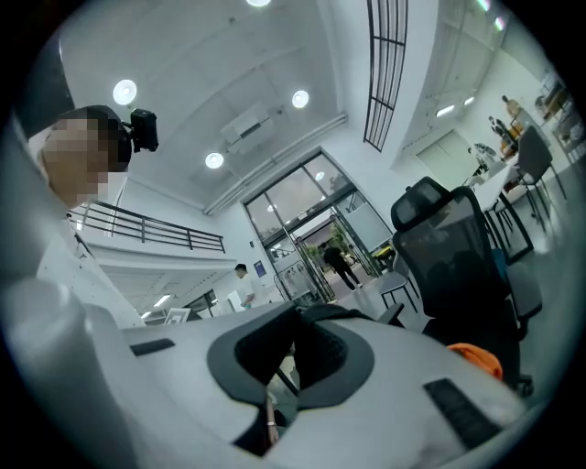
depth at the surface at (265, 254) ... 4294 mm
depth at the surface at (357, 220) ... 3870 mm
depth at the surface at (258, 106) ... 2953 mm
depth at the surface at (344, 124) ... 4182 mm
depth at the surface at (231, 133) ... 3231 mm
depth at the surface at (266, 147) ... 4747 mm
